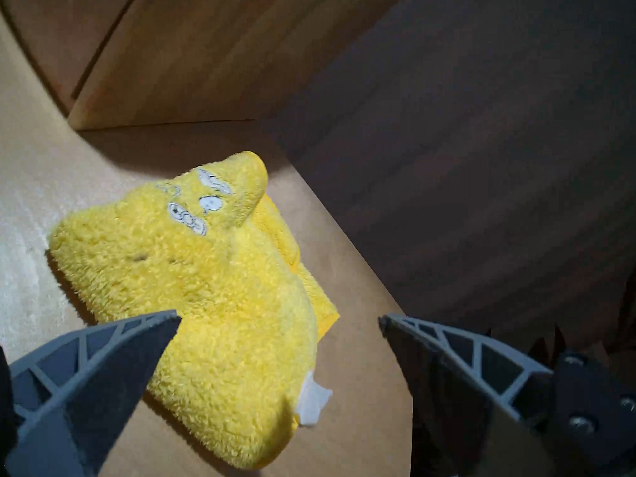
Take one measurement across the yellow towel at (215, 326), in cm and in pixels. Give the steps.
Real size: about 16.1 cm
Opposite edges: (145, 185), (278, 453)
Size in pixels = sqrt((278 - 145)^2 + (453 - 185)^2) = 299 px
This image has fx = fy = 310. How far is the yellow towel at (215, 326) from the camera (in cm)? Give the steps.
Depth = focal length * real size / size in pixels = 310 * 16.1 / 299 = 16.7 cm
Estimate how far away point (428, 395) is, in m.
0.08
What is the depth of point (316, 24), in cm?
31.9
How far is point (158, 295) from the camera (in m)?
0.15
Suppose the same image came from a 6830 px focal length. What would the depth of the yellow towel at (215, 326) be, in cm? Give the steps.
Depth = focal length * real size / size in pixels = 6830 * 16.1 / 299 = 367.8 cm
